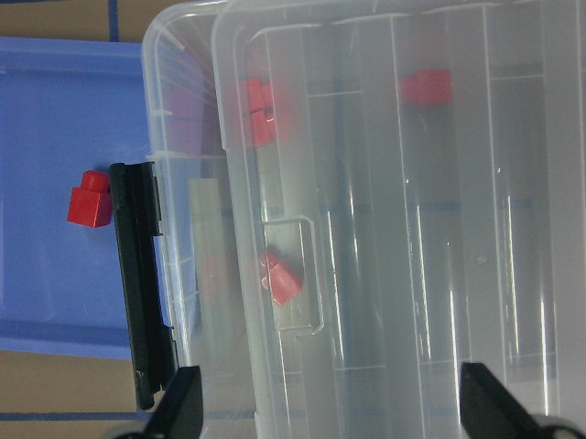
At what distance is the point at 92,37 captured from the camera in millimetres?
451

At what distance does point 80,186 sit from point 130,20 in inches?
7.31

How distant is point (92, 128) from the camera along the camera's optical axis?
1.513ft

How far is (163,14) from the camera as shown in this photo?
0.285 meters

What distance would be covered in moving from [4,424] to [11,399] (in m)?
0.035

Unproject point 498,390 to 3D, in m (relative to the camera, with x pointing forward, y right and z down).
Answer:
(0.122, 0.058, 0.049)

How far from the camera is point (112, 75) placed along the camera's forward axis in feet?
1.488

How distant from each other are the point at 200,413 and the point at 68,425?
45.8 cm

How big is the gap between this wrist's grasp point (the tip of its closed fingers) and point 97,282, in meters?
0.394

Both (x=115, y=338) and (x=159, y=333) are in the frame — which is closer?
(x=159, y=333)

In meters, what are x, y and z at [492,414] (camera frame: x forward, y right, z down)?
(0.121, 0.056, 0.055)

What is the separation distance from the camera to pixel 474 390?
0.134m

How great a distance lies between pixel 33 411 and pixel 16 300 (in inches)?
5.28

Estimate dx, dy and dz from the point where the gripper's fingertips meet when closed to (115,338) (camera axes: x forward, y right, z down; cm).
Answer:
(31.0, -21.1, 7.3)

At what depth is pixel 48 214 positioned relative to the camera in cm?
47.2

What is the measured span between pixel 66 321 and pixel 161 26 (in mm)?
358

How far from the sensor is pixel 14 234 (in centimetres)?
47.5

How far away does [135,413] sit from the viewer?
0.492 meters

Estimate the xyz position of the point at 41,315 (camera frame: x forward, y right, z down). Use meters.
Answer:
(0.483, -0.289, 0.107)

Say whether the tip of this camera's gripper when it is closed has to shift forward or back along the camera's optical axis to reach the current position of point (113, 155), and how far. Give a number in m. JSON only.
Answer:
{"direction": "forward", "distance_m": 0.303}

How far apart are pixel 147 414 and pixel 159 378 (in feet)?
0.736

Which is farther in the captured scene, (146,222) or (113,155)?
(113,155)

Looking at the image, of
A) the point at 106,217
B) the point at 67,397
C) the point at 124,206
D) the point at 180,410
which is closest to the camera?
the point at 180,410

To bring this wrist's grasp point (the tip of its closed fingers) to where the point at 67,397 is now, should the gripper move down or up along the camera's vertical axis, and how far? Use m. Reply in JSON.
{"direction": "down", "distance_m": 0.148}

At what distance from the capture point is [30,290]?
18.91 inches

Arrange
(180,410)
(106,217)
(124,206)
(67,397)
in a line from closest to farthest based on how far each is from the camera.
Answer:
(180,410)
(124,206)
(106,217)
(67,397)

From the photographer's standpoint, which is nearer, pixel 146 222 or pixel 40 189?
pixel 146 222
